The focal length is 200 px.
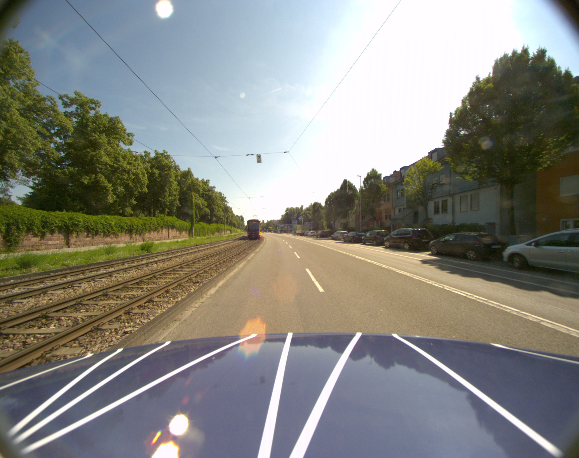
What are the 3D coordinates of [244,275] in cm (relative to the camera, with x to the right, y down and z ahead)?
(-172, 167, 769)

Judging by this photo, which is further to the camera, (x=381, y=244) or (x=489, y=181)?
(x=381, y=244)

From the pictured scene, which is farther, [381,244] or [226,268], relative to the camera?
[381,244]

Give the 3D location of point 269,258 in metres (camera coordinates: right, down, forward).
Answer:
(-1.30, 1.61, 12.21)

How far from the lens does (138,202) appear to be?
35188 mm

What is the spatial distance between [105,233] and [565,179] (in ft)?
118

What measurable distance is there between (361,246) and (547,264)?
1347 cm

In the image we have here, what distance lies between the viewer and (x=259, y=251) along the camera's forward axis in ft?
53.9

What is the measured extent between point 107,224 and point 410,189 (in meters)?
30.5

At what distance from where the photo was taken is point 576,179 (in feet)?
41.1

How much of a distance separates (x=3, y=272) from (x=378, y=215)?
1529 inches

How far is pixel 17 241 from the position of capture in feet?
41.8

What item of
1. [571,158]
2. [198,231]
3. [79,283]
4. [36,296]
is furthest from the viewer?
[198,231]

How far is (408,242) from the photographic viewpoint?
53.1ft

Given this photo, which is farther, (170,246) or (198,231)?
(198,231)

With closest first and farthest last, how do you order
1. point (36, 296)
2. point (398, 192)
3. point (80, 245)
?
point (36, 296) < point (80, 245) < point (398, 192)

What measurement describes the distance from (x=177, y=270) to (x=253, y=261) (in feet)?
12.2

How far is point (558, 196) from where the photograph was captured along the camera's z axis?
13.4 m

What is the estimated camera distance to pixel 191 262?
34.3 ft

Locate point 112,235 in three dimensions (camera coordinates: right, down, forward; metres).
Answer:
(-17.41, 0.39, 19.86)

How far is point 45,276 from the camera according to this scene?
282 inches

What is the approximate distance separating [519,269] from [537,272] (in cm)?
53

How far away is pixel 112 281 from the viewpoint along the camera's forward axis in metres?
6.89
